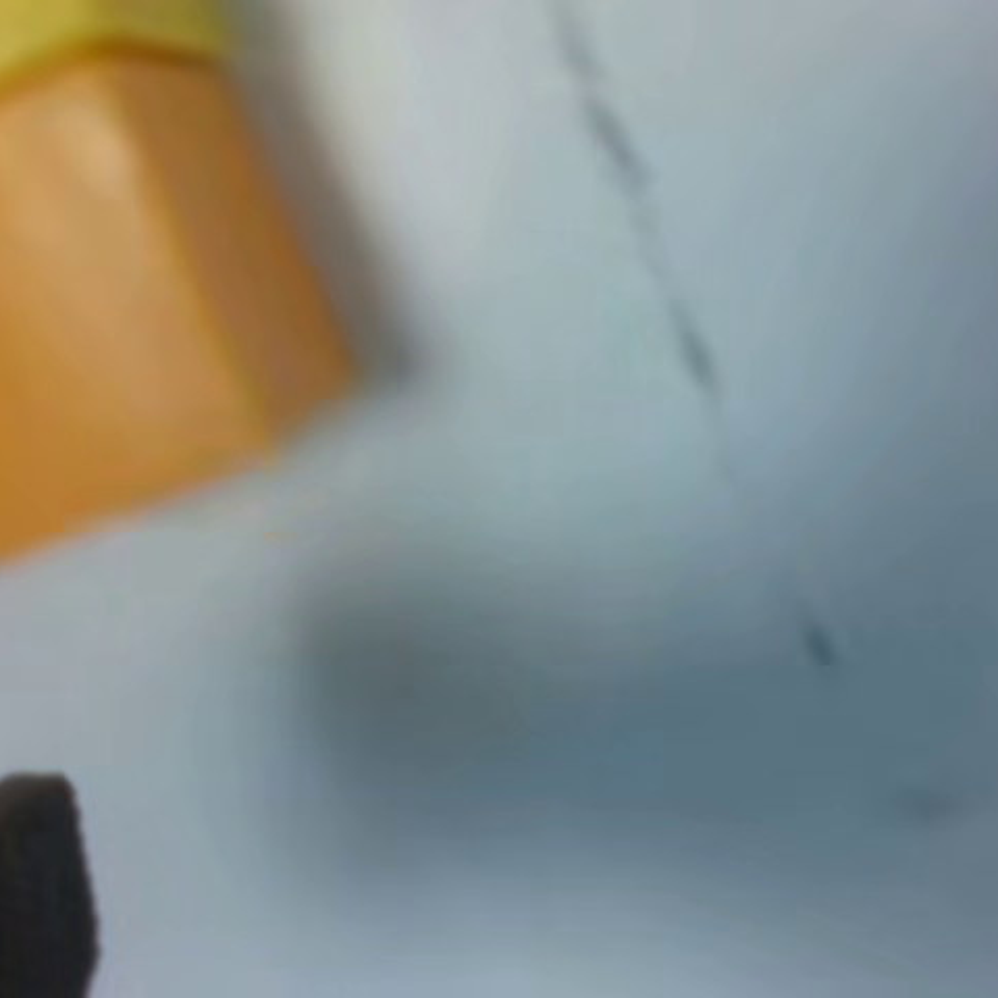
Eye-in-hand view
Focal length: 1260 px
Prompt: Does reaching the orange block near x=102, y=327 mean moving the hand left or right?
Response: left

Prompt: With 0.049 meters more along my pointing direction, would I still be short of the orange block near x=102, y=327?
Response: no

